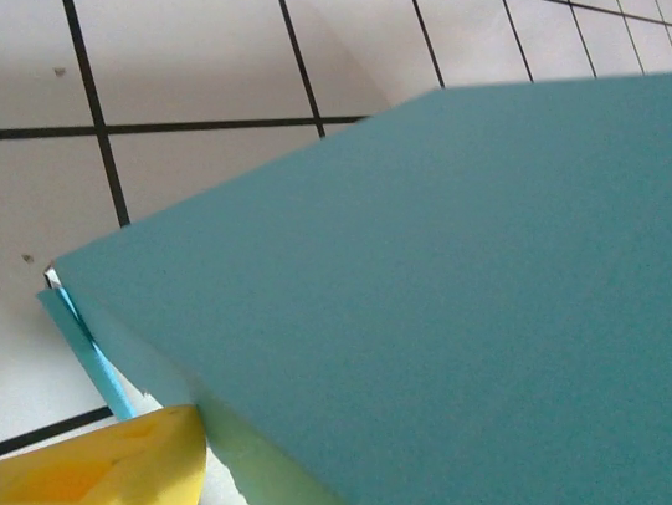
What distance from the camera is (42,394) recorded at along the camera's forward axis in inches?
6.18

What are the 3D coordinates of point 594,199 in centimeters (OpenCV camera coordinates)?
(6.1, -1.2, 11.4)

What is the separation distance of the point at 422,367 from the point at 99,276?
0.092 meters

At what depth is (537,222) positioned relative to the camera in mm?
110

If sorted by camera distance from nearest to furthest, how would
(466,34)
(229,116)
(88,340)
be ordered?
(88,340), (229,116), (466,34)

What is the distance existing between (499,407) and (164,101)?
18.3 cm

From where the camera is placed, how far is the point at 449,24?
0.319 m

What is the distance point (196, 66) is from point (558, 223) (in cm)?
17.0

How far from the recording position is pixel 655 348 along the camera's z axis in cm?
7.4

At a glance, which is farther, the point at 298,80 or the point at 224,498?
the point at 298,80

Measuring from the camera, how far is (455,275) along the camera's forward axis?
0.098 metres

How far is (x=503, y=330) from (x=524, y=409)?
17 mm

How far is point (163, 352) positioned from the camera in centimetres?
9.6

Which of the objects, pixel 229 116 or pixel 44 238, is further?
pixel 229 116

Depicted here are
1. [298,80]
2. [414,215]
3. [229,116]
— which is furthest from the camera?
[298,80]

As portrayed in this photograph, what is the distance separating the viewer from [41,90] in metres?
0.178

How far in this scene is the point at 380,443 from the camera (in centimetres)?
6.9

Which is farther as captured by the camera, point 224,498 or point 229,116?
point 229,116

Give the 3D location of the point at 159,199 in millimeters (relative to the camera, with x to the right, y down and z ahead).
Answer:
(-69, -21, 192)

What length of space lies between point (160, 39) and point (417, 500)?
0.682 feet

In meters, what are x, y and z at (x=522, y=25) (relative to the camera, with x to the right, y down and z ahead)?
(0.142, -0.172, 0.369)

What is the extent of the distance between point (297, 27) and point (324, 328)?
20.4 cm

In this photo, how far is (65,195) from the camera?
174 mm
